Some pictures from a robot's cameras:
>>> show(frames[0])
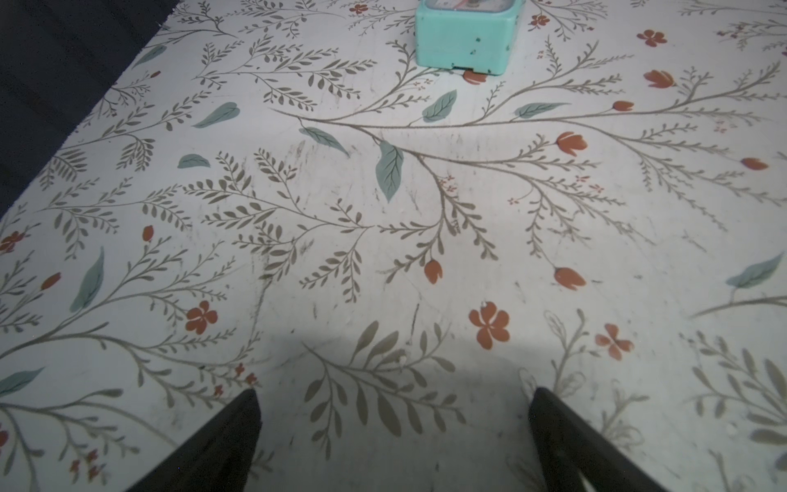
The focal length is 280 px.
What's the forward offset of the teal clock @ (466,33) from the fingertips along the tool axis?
about 13.7 centimeters

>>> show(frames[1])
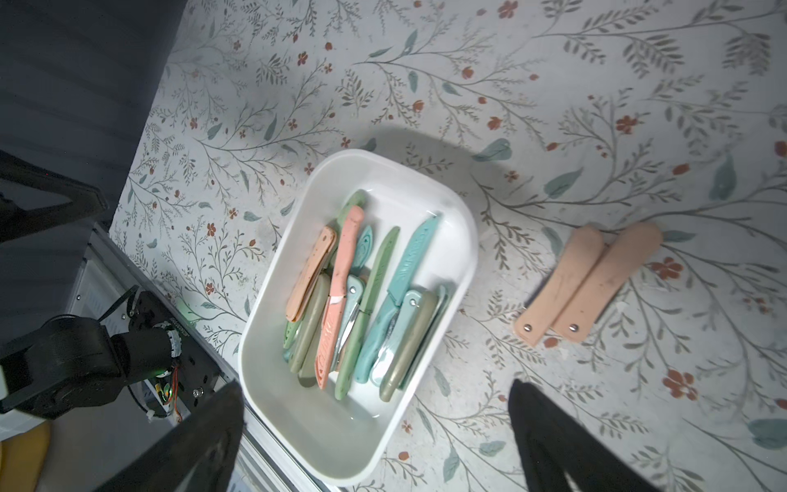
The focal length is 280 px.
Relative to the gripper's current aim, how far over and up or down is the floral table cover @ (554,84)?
right 15.0 centimeters, up 9.4 centimeters

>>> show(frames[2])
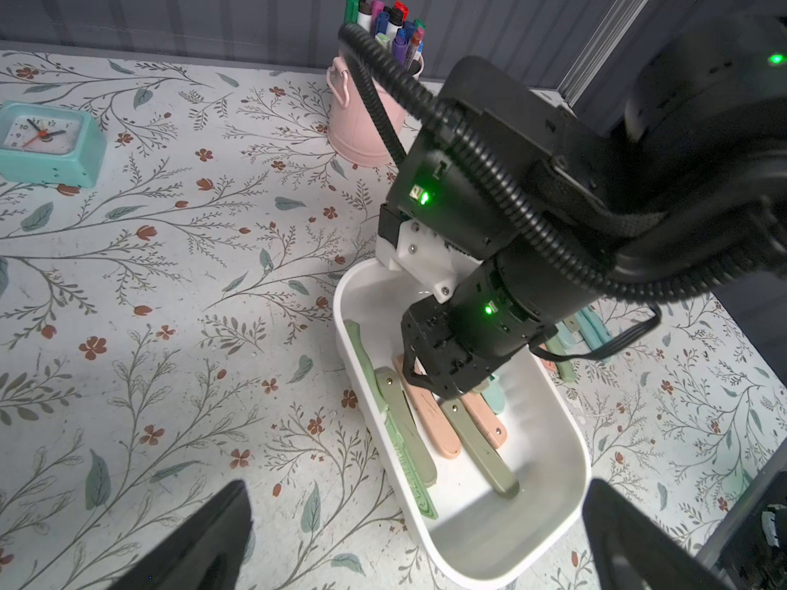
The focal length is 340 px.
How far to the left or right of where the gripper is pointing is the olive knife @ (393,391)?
left 1.9 centimeters

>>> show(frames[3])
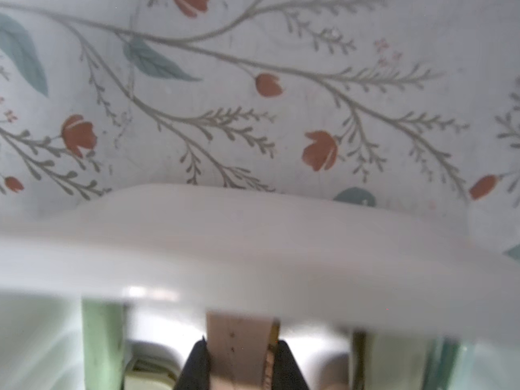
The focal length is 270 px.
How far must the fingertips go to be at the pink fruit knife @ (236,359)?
about 1.2 centimeters

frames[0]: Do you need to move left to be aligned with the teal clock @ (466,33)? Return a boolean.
false

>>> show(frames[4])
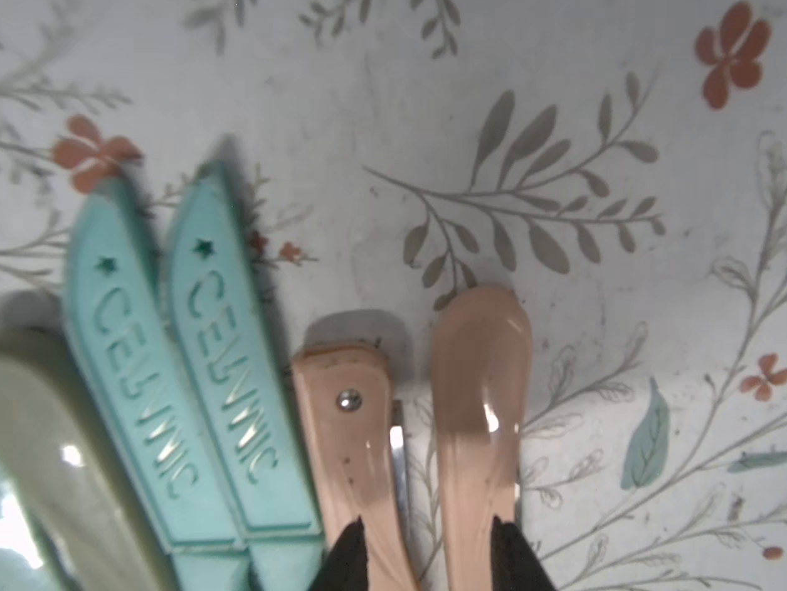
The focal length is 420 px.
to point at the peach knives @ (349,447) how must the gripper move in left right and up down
left 2.1 centimeters, up 1.6 centimeters

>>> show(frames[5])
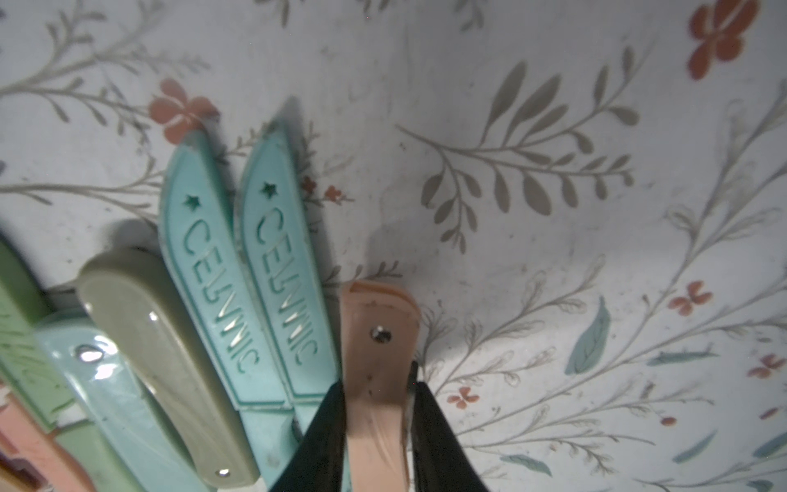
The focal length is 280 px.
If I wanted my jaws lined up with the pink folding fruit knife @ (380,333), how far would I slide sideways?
left 0.1 centimeters

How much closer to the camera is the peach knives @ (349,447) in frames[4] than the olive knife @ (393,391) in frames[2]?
21.2 centimeters

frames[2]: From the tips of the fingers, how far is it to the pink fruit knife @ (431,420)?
about 22.1 centimeters

